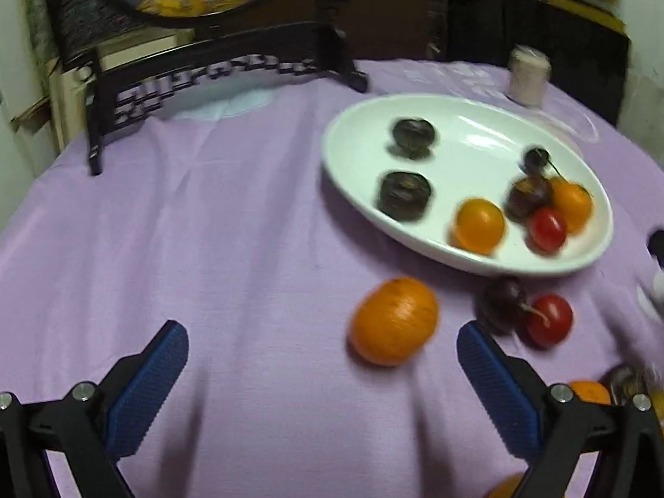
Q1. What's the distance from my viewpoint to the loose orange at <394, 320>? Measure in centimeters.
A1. That's 13.8 cm.

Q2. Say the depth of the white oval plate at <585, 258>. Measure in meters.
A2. The white oval plate at <585, 258> sits about 0.160 m away.

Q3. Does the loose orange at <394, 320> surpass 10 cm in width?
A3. No.

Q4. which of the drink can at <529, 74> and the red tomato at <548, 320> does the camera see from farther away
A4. The drink can is more distant.

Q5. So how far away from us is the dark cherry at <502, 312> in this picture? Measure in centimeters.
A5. Roughly 15.5 cm from the viewpoint.

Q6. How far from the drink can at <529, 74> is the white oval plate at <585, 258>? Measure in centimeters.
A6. Roughly 37.7 cm in a straight line.

